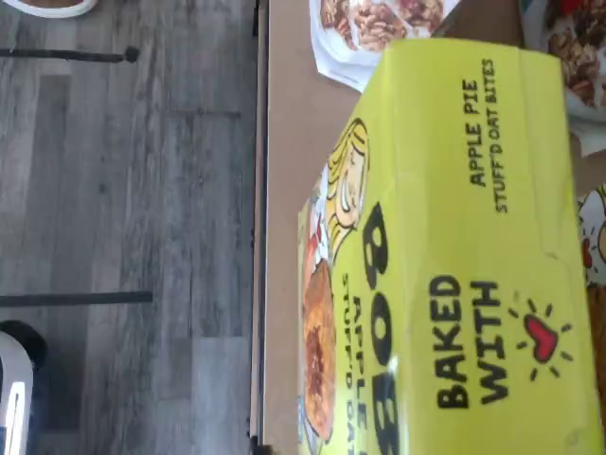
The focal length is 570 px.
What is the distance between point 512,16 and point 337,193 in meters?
0.22

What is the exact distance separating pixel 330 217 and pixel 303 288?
0.05 m

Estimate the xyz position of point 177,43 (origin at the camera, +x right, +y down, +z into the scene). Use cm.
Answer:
(-26.1, -38.0, 112.1)

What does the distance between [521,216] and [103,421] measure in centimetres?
92.0

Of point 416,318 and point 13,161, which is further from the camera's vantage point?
point 13,161

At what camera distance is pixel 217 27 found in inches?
44.94

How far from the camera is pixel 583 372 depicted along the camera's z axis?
0.13 metres

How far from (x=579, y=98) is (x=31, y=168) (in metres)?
0.97

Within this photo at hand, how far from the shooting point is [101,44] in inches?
43.44

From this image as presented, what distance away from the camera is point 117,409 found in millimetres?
927

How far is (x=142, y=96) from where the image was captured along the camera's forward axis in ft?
3.55

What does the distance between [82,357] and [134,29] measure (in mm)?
627

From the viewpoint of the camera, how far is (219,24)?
114.4cm

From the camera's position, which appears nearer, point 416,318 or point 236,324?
point 416,318

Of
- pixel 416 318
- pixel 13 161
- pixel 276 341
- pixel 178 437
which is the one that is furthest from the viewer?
pixel 13 161

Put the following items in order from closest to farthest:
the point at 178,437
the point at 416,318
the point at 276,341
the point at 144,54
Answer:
the point at 416,318, the point at 276,341, the point at 178,437, the point at 144,54

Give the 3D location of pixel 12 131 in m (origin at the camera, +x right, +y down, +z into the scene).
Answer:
(-0.538, -0.192, 1.037)

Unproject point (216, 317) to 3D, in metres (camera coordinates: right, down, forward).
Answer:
(-0.164, 0.137, 0.986)

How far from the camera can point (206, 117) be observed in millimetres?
1085

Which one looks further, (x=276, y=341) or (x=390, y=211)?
(x=276, y=341)

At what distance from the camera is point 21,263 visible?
0.97 metres

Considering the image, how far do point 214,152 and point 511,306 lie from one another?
98.0cm

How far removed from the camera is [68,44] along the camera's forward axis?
1096 mm
